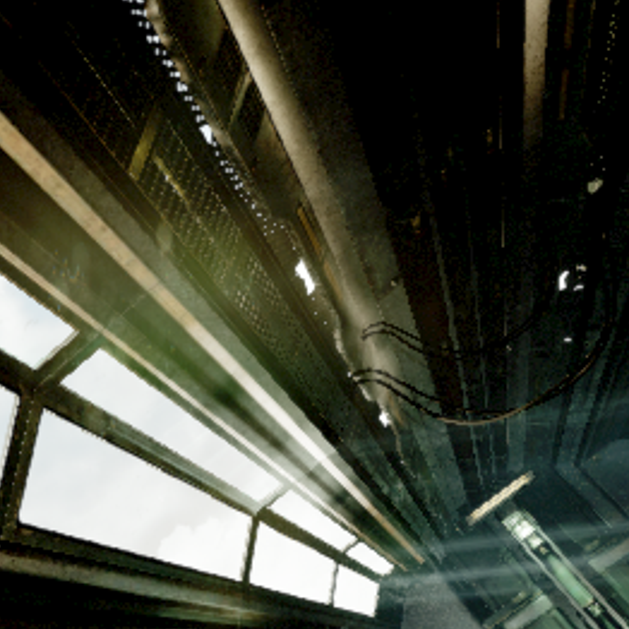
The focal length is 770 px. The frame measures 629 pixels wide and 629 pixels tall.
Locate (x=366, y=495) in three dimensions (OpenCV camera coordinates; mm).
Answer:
(554, 2066, 8573)

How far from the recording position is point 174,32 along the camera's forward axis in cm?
333

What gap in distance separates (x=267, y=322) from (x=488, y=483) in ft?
40.2

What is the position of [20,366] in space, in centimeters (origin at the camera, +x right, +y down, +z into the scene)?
(-137, 24, 342)

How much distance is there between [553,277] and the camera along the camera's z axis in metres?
6.81

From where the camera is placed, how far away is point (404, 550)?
40.8 feet

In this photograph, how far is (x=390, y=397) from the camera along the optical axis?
8.47 meters

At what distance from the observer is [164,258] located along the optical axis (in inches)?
140

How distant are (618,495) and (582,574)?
191cm

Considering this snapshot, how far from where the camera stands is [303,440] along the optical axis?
6224 mm

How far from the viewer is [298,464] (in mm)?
6559

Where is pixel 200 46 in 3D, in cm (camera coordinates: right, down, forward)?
(-52, -114, 356)

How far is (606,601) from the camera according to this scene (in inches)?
608

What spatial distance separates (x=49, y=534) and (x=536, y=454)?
13467 millimetres

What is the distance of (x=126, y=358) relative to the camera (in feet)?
12.8
